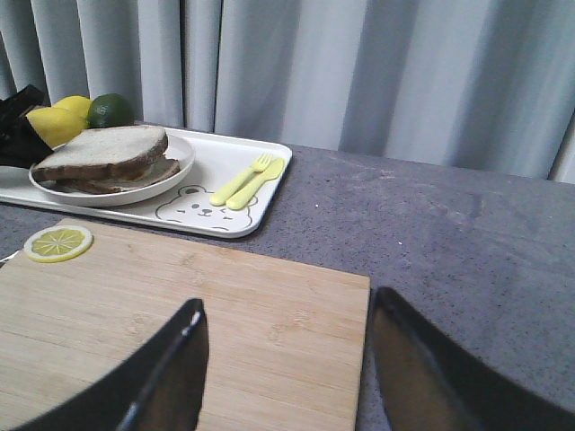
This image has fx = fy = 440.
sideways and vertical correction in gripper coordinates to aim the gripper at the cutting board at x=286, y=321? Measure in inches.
0.1in left; 5.7in down
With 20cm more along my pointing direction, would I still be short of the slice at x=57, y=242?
Yes
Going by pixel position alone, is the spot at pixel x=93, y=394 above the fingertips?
No
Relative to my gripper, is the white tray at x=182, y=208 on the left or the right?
Left
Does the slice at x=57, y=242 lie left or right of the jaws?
Left
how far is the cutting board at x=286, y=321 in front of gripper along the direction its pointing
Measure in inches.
8.2in
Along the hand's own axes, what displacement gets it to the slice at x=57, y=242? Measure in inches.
8.8in left; 4.5in down; 11.4in forward
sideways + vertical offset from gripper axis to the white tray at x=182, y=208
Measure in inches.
5.1in left; 4.8in down
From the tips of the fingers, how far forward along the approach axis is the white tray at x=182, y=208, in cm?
40.1cm
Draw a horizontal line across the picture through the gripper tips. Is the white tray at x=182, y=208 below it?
No
